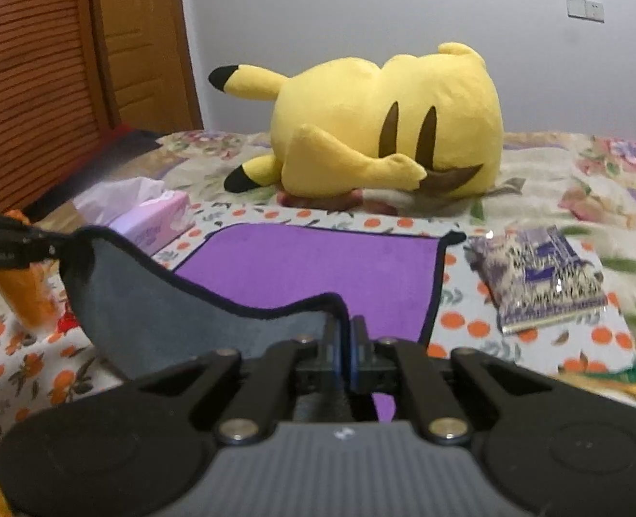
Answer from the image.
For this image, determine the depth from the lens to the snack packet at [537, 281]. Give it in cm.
about 27.9 centimeters
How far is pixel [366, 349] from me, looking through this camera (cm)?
about 10.4 centimeters
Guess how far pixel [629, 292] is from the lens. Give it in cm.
about 28.0 centimeters
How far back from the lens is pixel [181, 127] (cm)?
about 183.0 centimeters
